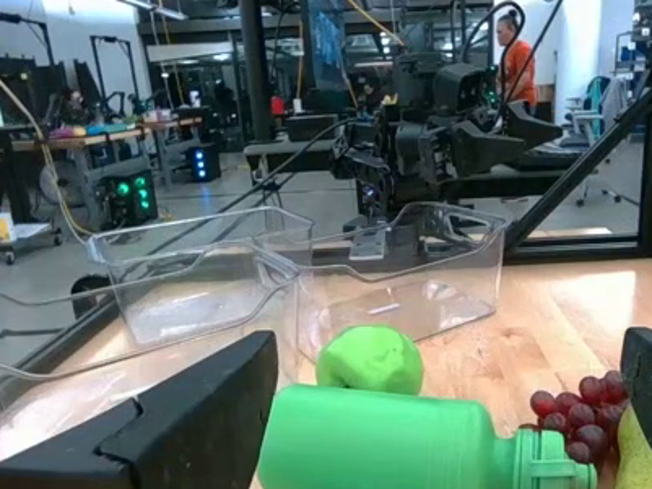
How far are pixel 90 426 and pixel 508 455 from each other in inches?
10.29

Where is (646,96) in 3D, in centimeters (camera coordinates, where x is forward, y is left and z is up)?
(64.8, -42.5, 19.8)

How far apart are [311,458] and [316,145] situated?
95.4 centimetres

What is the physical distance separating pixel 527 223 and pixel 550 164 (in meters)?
0.423

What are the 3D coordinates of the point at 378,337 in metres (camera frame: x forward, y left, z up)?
(0.397, -0.040, -0.070)

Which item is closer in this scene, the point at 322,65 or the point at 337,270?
the point at 337,270

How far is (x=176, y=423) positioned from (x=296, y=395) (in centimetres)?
27.2

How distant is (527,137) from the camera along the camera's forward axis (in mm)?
570

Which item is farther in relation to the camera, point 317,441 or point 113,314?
point 113,314

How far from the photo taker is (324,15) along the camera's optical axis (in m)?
1.263

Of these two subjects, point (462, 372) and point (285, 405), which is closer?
point (285, 405)

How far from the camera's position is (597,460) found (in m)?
0.314

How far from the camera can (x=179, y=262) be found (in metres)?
0.581

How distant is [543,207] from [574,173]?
0.062 meters

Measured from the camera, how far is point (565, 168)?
41.73 inches

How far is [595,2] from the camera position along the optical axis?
3.887 metres

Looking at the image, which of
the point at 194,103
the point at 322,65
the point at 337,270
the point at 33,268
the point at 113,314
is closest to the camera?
the point at 337,270

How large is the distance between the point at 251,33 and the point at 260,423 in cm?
120.7

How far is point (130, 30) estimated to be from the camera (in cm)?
542.4

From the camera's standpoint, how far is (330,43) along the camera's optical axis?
130.4 cm

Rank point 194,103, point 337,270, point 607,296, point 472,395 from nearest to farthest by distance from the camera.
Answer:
point 472,395
point 337,270
point 607,296
point 194,103

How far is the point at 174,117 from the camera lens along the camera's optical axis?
5.170 m

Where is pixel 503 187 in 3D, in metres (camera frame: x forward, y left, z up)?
(1.065, -0.371, 0.119)
